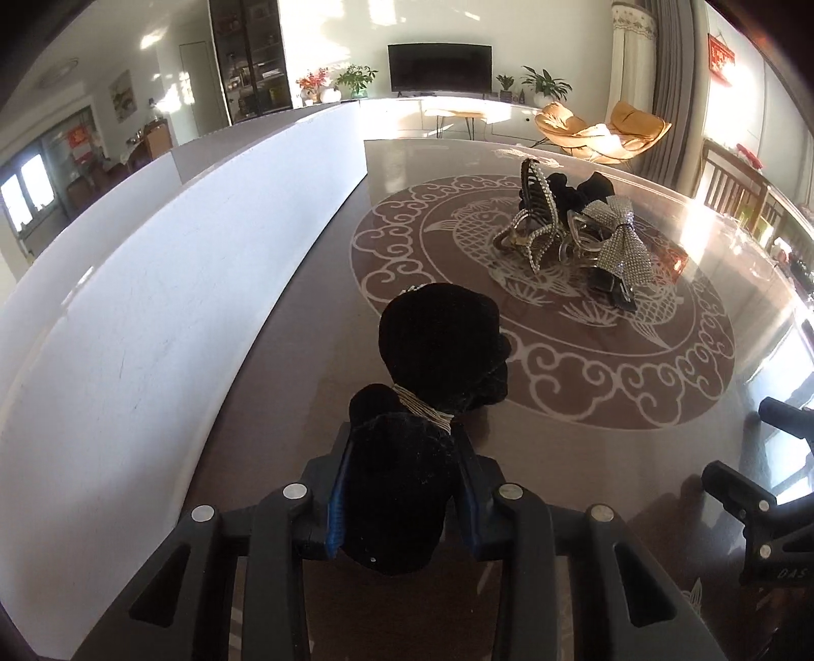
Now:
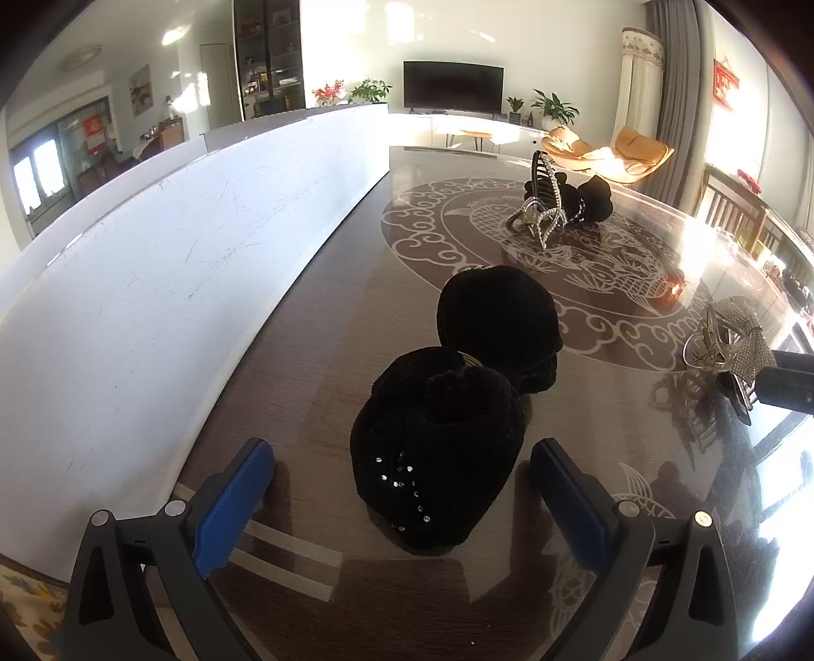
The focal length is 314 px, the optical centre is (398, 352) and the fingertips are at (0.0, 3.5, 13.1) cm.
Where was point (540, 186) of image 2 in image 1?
[533, 197]
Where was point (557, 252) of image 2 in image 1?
[553, 274]
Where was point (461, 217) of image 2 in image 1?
[443, 233]
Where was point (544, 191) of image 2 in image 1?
[538, 202]
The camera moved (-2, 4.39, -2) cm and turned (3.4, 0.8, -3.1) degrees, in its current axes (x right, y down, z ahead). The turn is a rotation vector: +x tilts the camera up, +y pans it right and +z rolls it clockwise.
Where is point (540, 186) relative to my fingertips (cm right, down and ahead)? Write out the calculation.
Same point in image 1: (533, 197)
Lens distortion: too large to triangulate
Depth ≈ 20.6 cm
Right of the camera ≈ 11.3 cm
Down from the camera ≈ -13.2 cm
Offset = (right, down, depth) − fingertips = (11.3, -13.2, 20.6) − (0.0, 3.5, 13.1) = (11.3, -16.7, 7.5) cm
If I closed now, would that point be between the fingertips? no
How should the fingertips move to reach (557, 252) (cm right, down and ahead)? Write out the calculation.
Same point in image 1: (553, 274)
Lens distortion: too large to triangulate
Depth ≈ 22.5 cm
Right of the camera ≈ 13.0 cm
Down from the camera ≈ -8.2 cm
Offset = (right, down, depth) − fingertips = (13.0, -8.2, 22.5) − (0.0, 3.5, 13.1) = (13.0, -11.7, 9.4) cm
If I closed now, would that point be between the fingertips? no
